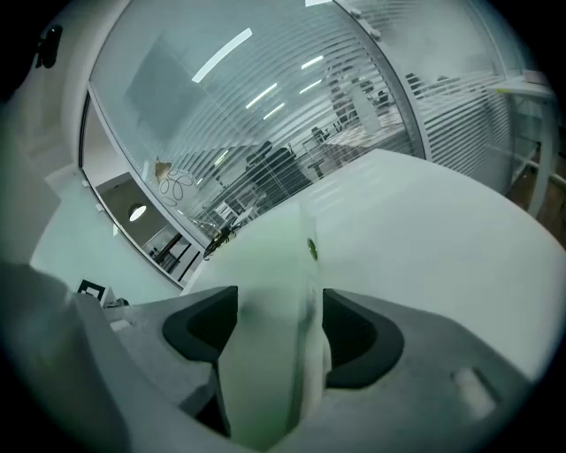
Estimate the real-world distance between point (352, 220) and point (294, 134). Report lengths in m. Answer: Between point (352, 220) and point (294, 134), the distance is 0.321 meters.
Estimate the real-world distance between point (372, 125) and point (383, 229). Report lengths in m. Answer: Between point (372, 125) and point (383, 229), the distance is 0.382 meters.
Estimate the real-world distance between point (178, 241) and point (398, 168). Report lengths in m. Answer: Between point (178, 241) and point (398, 168), the distance is 2.043 meters.
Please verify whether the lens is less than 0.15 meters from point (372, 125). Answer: no
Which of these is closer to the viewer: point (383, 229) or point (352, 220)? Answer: Between point (383, 229) and point (352, 220), the one more in the foreground is point (383, 229).
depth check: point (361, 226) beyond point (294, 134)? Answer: no
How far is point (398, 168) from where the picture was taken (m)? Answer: Measured from the camera, point (398, 168) is 0.203 meters away.
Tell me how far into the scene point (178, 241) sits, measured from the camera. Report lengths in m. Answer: From where the picture was taken, point (178, 241) is about 1.470 meters away.
